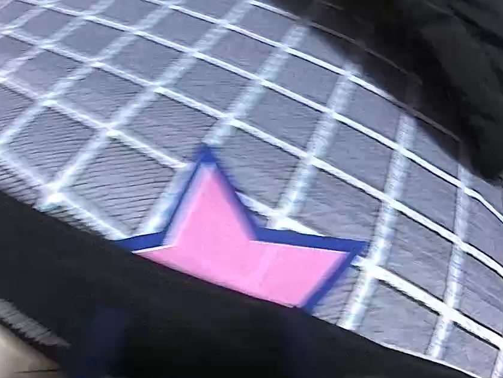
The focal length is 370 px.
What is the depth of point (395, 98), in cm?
19.3
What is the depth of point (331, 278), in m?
0.133
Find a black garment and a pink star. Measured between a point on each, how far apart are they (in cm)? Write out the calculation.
Black garment: at (480, 1), depth ≈ 13.2 cm
Pink star: at (210, 238), depth ≈ 13.8 cm
Offset across the image ≈ 19.5 cm
Depth offset = 13.8 − 13.2 = 0.6 cm
Straight-line distance = √(offset across the image² + depth offset²) = √(19.5² + 0.6²) = 19.5 cm
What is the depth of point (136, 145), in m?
0.157
